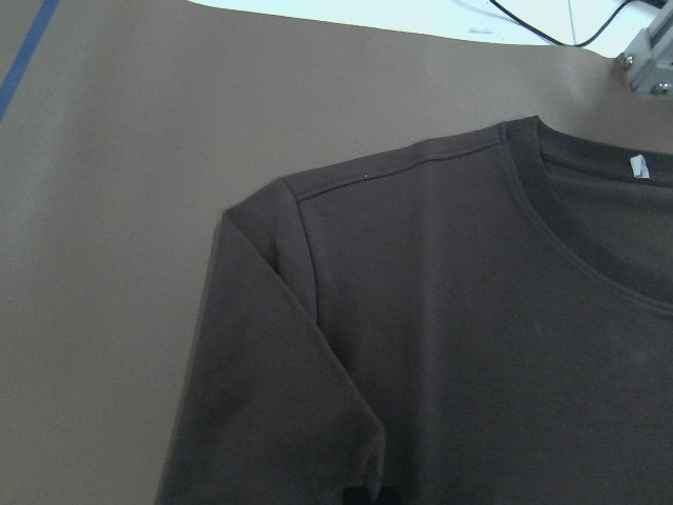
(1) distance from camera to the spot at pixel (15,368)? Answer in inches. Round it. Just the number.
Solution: 9
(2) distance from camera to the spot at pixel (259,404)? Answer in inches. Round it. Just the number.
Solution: 8
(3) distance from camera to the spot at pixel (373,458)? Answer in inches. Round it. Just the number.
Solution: 8
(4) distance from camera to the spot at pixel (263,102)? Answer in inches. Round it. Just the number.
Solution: 11
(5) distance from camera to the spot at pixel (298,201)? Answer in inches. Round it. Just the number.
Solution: 10
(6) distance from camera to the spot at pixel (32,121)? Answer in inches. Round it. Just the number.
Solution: 11
